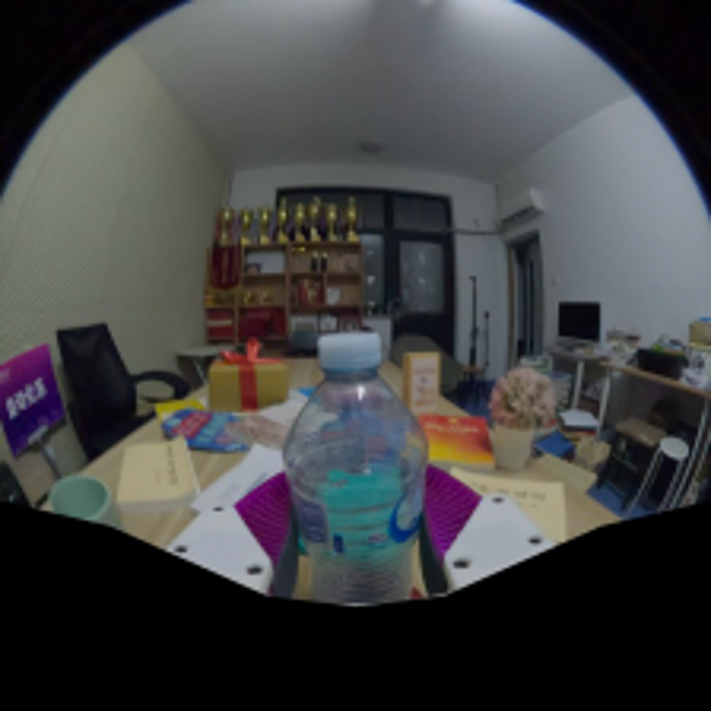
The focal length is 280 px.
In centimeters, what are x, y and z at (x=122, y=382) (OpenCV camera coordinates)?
(-131.7, 16.0, 111.4)

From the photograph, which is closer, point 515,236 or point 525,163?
point 525,163

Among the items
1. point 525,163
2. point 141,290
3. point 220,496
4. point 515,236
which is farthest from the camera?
point 515,236

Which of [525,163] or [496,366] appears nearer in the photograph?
[525,163]

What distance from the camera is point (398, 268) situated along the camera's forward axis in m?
3.378

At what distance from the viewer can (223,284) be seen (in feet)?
9.580

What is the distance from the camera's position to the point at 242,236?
2949 mm

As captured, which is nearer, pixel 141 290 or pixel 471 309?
pixel 141 290

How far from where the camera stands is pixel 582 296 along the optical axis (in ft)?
6.333

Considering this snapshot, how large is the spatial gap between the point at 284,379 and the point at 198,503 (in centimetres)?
45.0

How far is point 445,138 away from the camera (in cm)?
223.9

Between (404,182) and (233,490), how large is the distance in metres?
3.859

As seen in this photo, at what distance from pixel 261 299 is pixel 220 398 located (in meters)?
2.680

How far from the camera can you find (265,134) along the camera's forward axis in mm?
2176

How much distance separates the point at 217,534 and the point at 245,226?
11.660ft

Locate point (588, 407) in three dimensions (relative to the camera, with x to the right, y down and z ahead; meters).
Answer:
(2.015, 0.470, 1.722)

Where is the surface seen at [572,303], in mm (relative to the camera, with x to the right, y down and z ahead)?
(2070, -488, 2015)

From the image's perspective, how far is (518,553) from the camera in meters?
0.056

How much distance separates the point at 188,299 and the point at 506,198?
4.220m

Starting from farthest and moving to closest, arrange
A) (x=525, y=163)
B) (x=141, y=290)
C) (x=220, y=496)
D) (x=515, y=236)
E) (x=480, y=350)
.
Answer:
(x=480, y=350) > (x=515, y=236) > (x=525, y=163) > (x=141, y=290) > (x=220, y=496)

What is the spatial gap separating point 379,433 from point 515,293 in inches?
159.00

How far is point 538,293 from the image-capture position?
2850 mm

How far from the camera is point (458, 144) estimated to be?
7.626ft
